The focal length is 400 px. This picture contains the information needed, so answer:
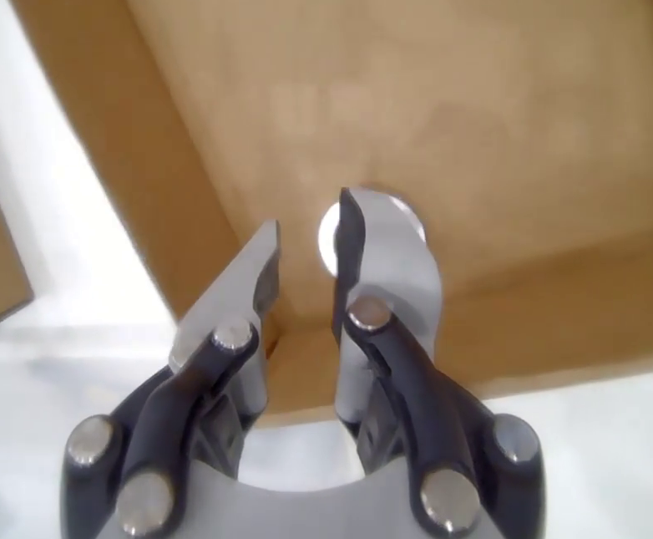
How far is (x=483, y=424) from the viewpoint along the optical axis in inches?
2.97

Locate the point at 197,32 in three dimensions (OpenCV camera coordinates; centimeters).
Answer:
(-6.0, -11.0, 17.4)

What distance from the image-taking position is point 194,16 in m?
0.171

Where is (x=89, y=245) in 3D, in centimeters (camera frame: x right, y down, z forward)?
(-14.9, -1.5, 24.4)

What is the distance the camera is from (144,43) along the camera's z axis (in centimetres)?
17.6

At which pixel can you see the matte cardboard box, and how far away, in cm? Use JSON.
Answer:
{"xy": [453, 13], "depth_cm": 15.0}

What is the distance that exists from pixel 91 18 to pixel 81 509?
0.577 ft

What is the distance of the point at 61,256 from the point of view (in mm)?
254

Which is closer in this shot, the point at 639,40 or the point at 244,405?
the point at 244,405

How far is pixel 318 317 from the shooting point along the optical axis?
225 mm

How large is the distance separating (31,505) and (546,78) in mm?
469

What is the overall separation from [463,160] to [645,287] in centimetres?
8.6

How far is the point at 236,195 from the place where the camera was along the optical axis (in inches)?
8.07

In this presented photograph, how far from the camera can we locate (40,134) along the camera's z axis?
0.219 m

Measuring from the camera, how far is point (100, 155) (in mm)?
147

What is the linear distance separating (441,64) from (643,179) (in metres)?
0.094

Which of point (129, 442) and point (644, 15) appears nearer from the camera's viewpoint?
point (129, 442)

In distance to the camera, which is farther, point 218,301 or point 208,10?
point 208,10
